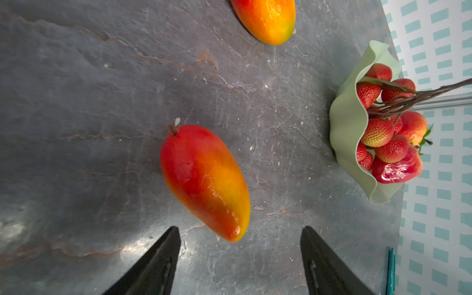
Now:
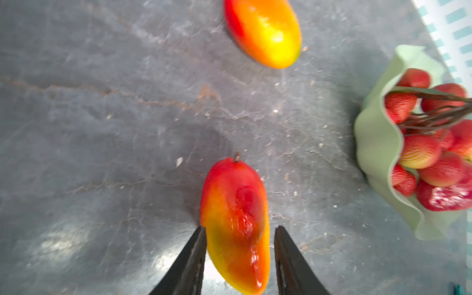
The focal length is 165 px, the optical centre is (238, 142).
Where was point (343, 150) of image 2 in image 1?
[319, 130]
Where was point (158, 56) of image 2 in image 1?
[158, 11]
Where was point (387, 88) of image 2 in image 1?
[360, 76]
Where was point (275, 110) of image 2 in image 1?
[266, 86]
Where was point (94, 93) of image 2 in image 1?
[90, 37]
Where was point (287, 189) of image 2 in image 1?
[272, 159]
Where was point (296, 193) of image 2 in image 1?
[279, 163]
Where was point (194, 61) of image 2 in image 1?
[194, 23]
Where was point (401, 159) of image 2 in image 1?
[364, 139]
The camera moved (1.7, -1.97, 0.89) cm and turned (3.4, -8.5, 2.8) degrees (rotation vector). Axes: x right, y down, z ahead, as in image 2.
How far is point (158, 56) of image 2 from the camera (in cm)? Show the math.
Match in image 1: (158, 11)
Lens distortion: small, but non-square pixels can throw off triangulation
Estimated depth ≈ 12.7 cm
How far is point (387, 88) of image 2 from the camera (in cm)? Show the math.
Match in image 1: (360, 76)
Lens distortion: small
With the camera's turn undone = (360, 76) rotated by (-3.4, 8.5, -2.8) degrees = (395, 72)
Disparity in y = 72 - 88 = -16 px
Pixels from centre = 72 - 142 = -70 px
Depth = (focal length · move down - pixels from centre · move ahead) / disparity = (165 · (-1.97) - (-70) · 0.89) / (-16) = (-325.05 - (-62.3)) / (-16) = -262.75 / (-16) = 16.4 cm
